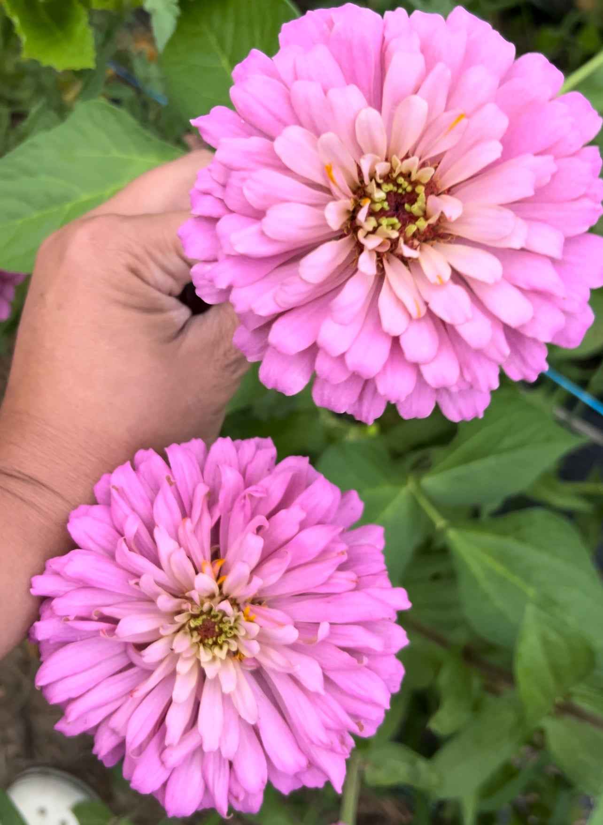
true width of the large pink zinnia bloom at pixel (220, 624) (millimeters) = 100
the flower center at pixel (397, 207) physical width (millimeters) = 23
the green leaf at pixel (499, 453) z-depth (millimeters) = 343
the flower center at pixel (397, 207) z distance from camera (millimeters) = 246
